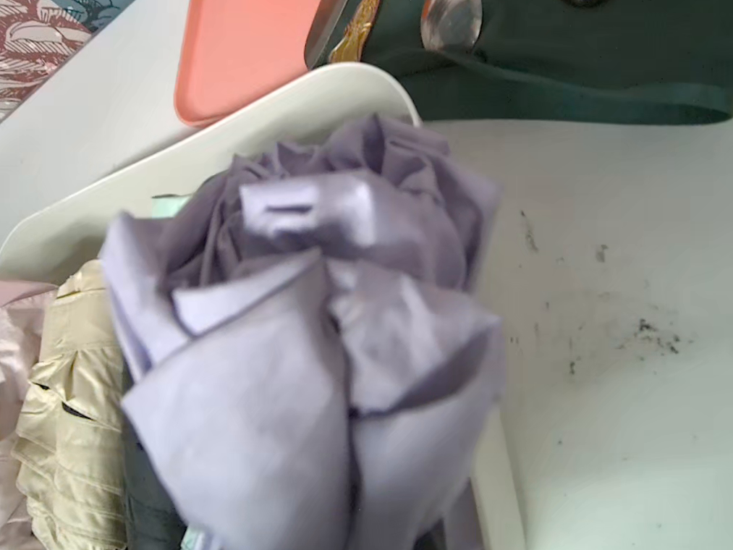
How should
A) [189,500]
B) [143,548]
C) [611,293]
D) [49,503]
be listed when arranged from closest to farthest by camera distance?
1. [189,500]
2. [143,548]
3. [611,293]
4. [49,503]

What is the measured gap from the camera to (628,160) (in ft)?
0.77

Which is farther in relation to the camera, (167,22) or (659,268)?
(167,22)

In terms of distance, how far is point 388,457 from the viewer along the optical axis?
71 mm

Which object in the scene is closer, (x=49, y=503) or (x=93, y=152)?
(x=49, y=503)

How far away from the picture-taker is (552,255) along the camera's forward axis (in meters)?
0.25

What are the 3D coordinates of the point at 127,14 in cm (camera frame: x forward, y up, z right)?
(46.9, 25.8, -25.4)

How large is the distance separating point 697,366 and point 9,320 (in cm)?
36.4

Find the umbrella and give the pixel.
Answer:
[301, 344]

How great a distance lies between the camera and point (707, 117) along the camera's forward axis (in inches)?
8.57

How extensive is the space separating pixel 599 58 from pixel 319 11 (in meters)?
0.19

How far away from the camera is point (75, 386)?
25.0 cm

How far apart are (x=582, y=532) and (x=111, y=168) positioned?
43.9cm

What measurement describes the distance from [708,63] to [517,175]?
0.290 feet

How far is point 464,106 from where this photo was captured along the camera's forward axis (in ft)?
0.89

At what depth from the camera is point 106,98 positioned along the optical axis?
46.3cm

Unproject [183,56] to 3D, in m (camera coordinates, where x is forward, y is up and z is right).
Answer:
(0.391, 0.177, -0.159)

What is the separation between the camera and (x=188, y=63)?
1.291 feet
